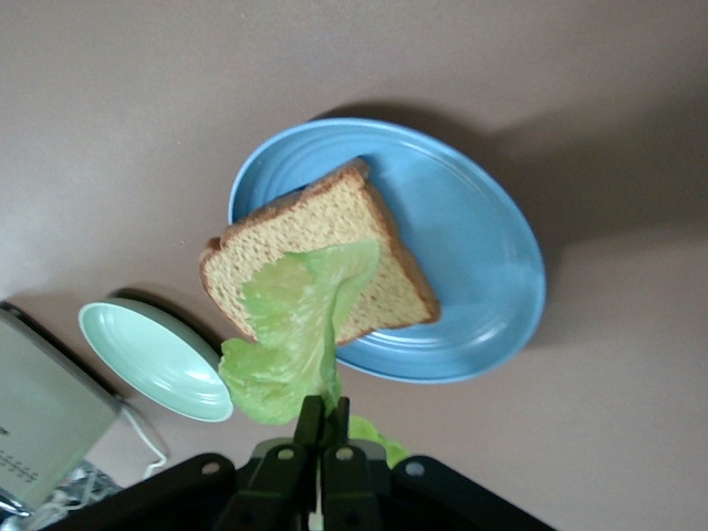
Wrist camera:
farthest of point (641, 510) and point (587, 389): point (641, 510)
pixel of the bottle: not in this picture
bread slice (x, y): (301, 227)
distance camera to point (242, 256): 273 mm
